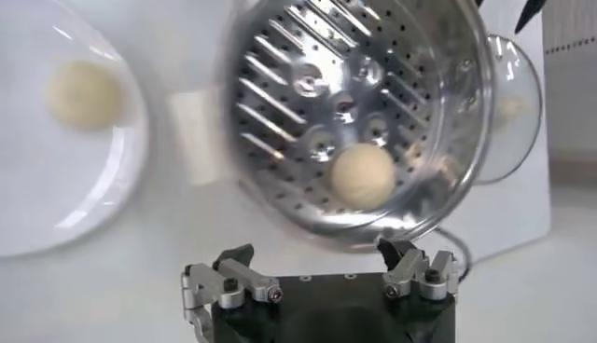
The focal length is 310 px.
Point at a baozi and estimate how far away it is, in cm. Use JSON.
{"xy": [363, 174], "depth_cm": 33.3}
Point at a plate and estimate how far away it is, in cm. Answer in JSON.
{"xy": [56, 210], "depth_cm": 39.9}
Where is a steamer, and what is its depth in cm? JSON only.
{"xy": [456, 141], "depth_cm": 37.6}
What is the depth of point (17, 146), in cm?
38.1
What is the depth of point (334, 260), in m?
0.551
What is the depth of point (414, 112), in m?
0.387
